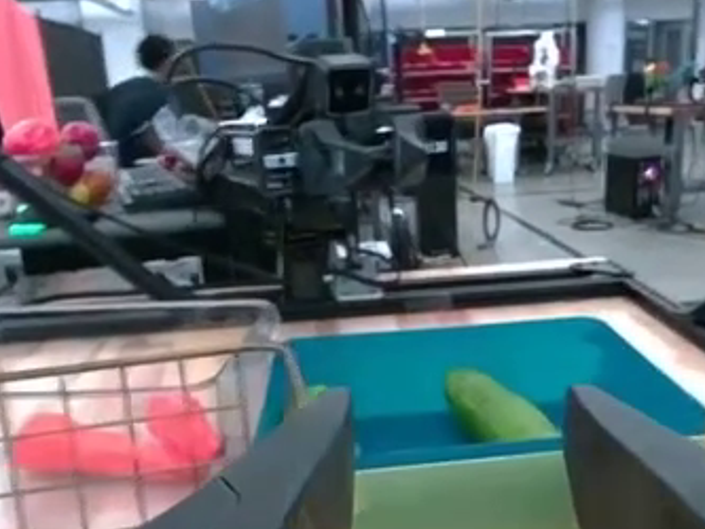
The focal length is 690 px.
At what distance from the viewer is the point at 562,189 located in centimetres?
476.9

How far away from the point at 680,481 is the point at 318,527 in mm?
41

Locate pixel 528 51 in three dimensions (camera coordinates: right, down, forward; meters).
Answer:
(1.209, -1.455, 4.722)

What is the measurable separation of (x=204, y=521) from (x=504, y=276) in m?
0.849

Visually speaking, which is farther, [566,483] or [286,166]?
[286,166]

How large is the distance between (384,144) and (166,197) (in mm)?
684

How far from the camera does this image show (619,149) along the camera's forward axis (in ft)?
14.414

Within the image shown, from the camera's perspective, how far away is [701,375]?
1.757 feet

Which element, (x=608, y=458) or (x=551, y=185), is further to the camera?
(x=551, y=185)

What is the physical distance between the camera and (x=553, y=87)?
470.9 cm

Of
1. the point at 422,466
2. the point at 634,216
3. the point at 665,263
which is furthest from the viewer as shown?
the point at 634,216

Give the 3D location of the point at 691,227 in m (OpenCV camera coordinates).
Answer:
(2.073, -0.227, 4.098)

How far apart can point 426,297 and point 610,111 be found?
4.341 meters

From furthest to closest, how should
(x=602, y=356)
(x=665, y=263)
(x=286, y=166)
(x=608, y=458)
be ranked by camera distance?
(x=665, y=263) > (x=286, y=166) > (x=602, y=356) > (x=608, y=458)

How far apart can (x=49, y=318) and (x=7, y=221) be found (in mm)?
319

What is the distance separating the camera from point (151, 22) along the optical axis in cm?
440.0

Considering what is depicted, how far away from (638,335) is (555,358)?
0.181 m

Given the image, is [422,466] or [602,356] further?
[602,356]

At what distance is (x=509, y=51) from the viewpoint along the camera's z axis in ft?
15.434

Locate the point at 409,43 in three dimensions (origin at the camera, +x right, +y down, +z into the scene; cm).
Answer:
(38.1, -144.6, 456.6)

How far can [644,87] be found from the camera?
4.664 m

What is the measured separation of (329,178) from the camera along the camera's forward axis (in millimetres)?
592

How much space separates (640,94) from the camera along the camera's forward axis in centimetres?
470.8
